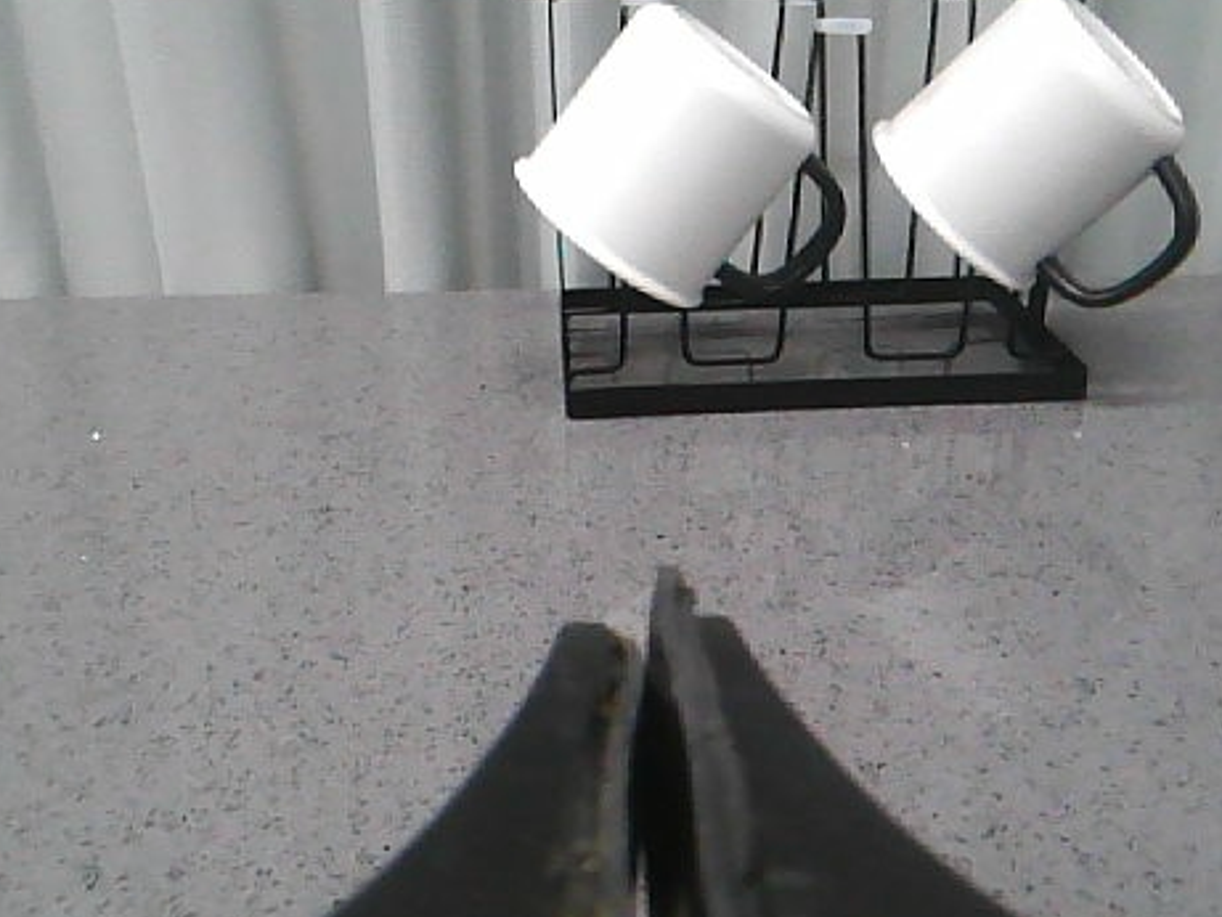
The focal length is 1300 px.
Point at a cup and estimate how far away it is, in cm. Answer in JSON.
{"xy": [679, 139], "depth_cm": 47.8}
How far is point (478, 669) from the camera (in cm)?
39.6
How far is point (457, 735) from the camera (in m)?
0.367
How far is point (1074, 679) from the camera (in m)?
0.391
